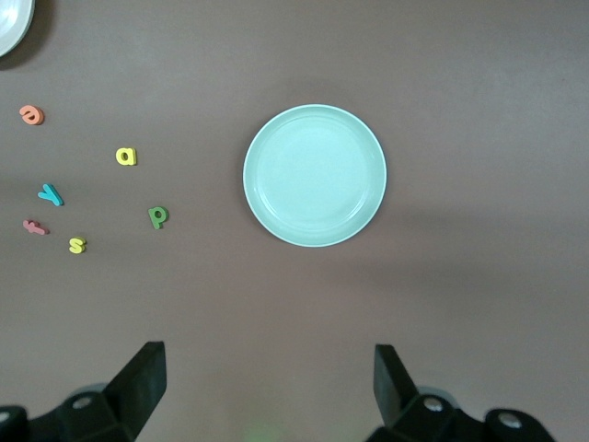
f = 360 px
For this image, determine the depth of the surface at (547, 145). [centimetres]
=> The camera is 50.6 centimeters from the surface at (547, 145).
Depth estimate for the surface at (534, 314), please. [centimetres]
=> Somewhere near 57.5 centimeters.
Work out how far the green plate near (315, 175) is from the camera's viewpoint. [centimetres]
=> 51.4 centimeters from the camera.
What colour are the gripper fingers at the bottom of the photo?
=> Black
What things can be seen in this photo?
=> There is a round plate, part of another dish at the corner, several small colourful letters, and two black gripper fingers on a plain surface.
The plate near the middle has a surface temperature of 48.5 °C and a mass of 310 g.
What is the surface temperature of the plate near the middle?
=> Its surface temperature is 48.5 °C.
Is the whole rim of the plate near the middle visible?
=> Yes, all of it.
